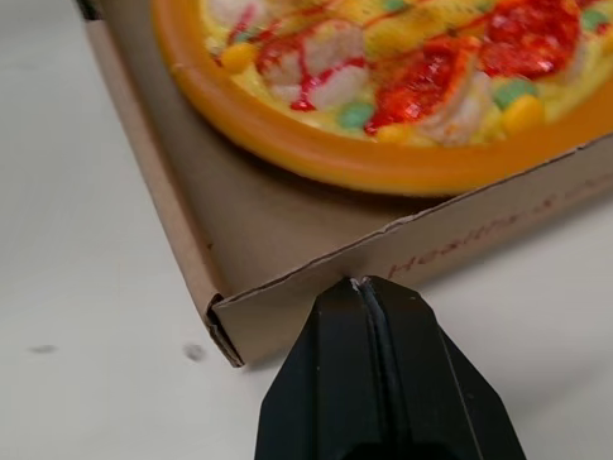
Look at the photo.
From where the picture was taken, the spot at <132, 123> is about 0.127 metres away.
Measured from the camera, the spot at <321, 153> is 0.132 metres away.
As far as I can tell, the spot at <236, 219> is 0.149 metres from the camera.
The camera's distance to the spot at <92, 8> comes out to 0.152 metres.
